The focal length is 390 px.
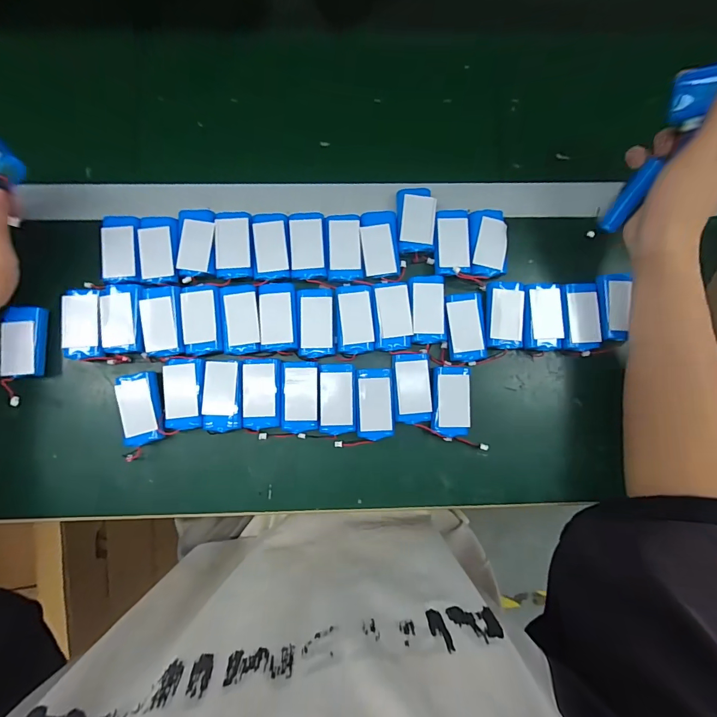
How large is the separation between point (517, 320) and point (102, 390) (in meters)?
0.42

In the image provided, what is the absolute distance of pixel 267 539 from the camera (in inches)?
15.62

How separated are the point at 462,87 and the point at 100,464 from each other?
1.850 feet

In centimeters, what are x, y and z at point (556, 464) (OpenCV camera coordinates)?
(20.3, 10.8, 39.7)

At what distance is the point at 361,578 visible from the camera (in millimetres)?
315

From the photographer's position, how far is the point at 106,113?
545mm

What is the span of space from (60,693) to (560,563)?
403 mm

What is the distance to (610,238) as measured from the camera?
0.40 metres

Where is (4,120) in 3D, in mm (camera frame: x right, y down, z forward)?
(-453, -304, 494)

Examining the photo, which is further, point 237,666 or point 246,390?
point 246,390

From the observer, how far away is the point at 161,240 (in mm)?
383

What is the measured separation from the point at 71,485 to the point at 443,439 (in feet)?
1.19

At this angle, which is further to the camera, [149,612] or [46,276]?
[46,276]

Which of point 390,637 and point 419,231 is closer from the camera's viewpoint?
point 390,637

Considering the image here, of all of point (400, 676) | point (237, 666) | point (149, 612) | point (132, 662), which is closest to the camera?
point (400, 676)

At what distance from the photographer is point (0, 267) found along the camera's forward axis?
1.105 ft

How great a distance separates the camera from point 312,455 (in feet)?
1.26

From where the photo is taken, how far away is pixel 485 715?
192 millimetres

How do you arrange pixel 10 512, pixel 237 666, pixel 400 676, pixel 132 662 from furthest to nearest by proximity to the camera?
pixel 10 512, pixel 132 662, pixel 237 666, pixel 400 676

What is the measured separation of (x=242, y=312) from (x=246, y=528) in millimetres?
300

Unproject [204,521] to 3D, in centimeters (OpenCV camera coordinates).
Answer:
(-21.3, 22.5, 53.3)

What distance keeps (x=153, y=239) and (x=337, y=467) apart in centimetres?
29.1

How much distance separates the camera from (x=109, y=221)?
15.14 inches
